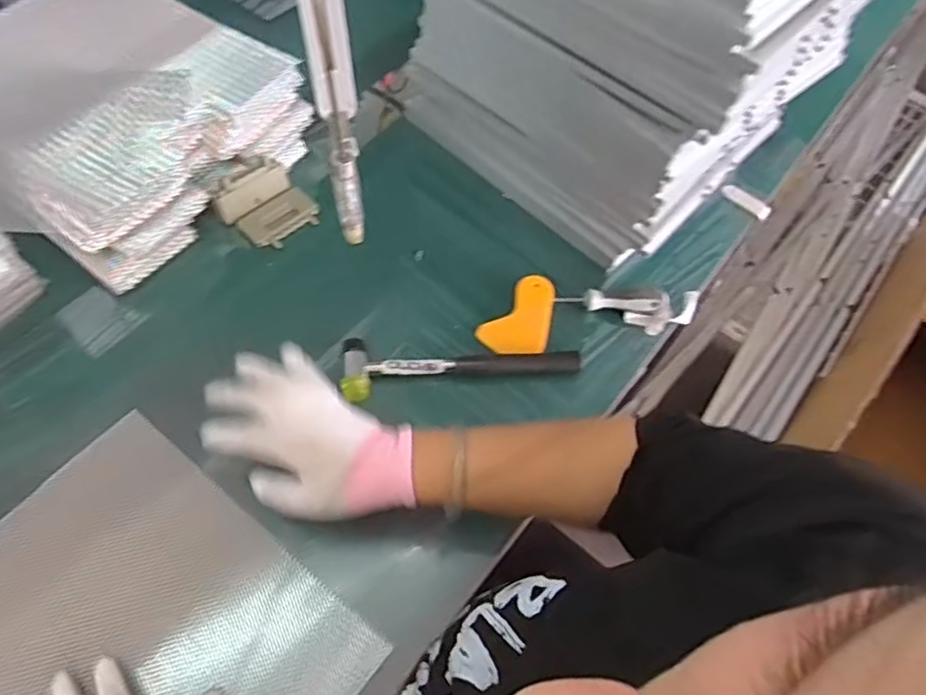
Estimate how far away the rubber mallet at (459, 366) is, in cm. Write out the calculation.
Edges: (342, 360), (580, 369)
Physical size ≈ 24.4 cm
Apparent size = √((580 - 342)² + (369 - 360)²) = 238 px
Focal length ≈ 640 px
Distance from the camera = focal length × physical size / apparent size = 640 × 24.4 / 238 = 65.6 cm
